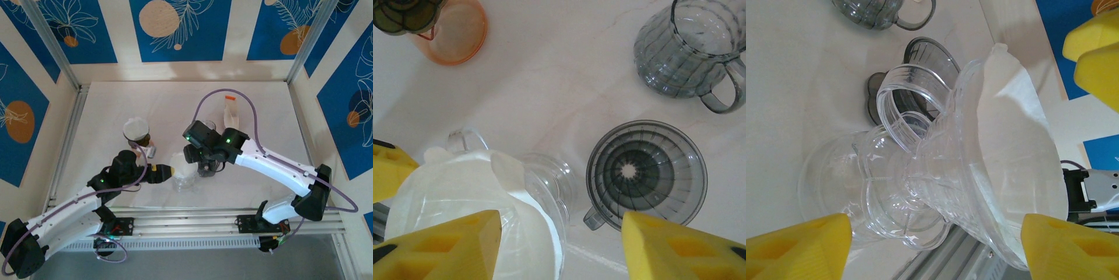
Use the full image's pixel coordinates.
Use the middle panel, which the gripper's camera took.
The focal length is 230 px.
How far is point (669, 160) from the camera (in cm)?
23.1
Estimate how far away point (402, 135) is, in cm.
32.9
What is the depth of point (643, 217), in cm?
8.3
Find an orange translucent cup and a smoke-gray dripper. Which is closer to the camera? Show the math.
Orange translucent cup: pixel (457, 29), depth: about 32.5 cm
Smoke-gray dripper: pixel (646, 172), depth: about 26.9 cm
Depths: 26.9 < 32.5
Closer: smoke-gray dripper
